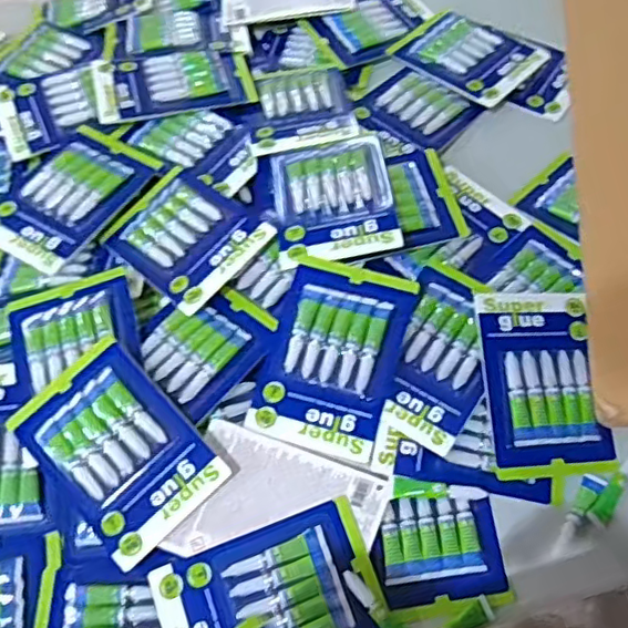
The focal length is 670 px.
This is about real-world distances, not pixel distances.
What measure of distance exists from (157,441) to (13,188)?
0.350 metres

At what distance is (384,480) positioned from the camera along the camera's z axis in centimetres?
56.2

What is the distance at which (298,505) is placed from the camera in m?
0.561

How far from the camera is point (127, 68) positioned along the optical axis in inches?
32.25

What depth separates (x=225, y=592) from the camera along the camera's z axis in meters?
0.530

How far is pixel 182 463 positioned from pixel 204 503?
0.038m

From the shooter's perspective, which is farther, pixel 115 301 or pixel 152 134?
pixel 152 134

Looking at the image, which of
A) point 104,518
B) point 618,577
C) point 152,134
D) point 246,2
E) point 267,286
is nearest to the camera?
point 618,577

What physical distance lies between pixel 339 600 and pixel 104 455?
227mm

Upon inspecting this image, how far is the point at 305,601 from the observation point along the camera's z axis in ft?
1.693

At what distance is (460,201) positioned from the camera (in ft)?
2.296

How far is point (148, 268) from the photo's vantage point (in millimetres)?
686

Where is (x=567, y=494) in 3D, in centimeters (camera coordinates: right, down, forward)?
(22.0, 15.7, 54.9)

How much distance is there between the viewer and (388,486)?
560 millimetres

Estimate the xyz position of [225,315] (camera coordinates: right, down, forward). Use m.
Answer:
(-0.080, 0.003, 0.637)

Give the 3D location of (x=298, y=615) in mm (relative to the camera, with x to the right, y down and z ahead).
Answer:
(-12, 235, 512)

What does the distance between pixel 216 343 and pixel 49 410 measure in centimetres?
14.9

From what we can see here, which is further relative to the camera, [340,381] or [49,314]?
[49,314]

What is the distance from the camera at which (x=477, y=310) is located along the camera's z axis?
1.952ft

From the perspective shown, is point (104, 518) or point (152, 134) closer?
point (104, 518)

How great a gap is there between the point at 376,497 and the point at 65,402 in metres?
0.277

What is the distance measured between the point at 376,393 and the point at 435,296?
0.117 meters

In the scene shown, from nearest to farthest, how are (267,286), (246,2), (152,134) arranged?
(267,286), (152,134), (246,2)
